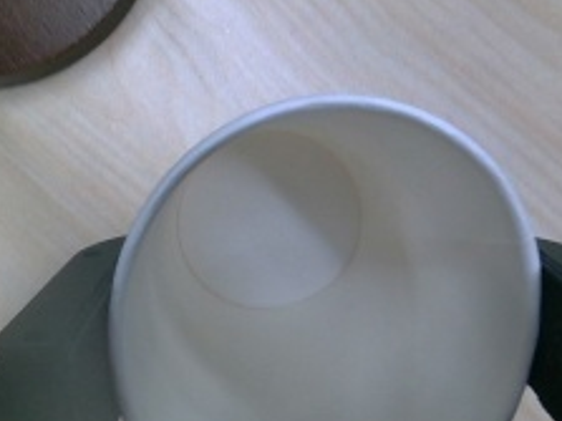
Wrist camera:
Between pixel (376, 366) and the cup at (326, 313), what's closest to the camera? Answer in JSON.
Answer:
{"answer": "pixel (376, 366)"}
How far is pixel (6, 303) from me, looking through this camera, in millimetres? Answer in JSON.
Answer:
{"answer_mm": 162}
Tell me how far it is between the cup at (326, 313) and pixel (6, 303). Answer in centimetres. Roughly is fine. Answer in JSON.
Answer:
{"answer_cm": 10}
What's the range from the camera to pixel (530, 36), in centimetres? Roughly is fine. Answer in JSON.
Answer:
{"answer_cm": 17}
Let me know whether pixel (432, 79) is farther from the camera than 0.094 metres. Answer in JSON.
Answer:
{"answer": true}
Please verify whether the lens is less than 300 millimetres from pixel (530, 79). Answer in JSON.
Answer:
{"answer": true}
